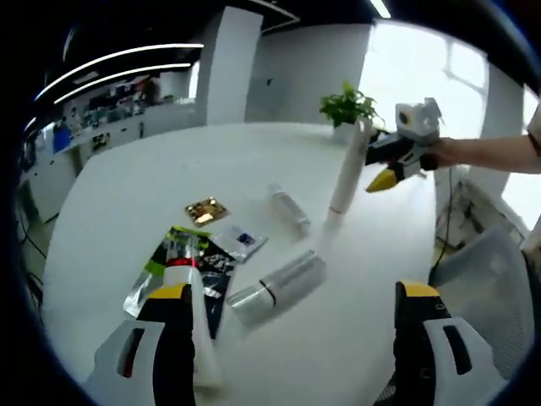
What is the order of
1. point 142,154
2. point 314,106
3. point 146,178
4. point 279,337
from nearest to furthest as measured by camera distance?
point 279,337, point 146,178, point 142,154, point 314,106

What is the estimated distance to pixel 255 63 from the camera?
2.552 m

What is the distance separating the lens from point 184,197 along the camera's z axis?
1.019 feet

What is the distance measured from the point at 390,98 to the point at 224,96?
90.83 inches

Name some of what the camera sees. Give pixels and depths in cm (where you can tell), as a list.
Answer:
- red-capped white bottle (199, 311): 12.5 cm
- clear bottle (289, 208)

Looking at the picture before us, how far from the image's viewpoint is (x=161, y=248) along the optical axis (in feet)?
0.653

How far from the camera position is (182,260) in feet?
0.510

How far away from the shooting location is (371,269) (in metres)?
0.235

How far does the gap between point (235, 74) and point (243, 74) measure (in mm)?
156

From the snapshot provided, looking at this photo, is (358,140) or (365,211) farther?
(365,211)

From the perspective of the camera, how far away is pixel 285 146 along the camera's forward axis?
67.8 cm

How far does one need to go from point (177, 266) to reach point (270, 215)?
0.187 metres

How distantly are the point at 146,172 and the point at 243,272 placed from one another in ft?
1.333

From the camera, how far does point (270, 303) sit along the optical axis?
0.516ft

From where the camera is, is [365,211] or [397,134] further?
[365,211]

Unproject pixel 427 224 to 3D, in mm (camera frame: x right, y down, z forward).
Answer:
(367, 42, 366)

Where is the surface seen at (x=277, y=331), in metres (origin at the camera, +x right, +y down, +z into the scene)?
(-0.010, 0.125, 0.151)

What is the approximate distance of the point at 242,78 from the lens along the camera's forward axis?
2.169 metres
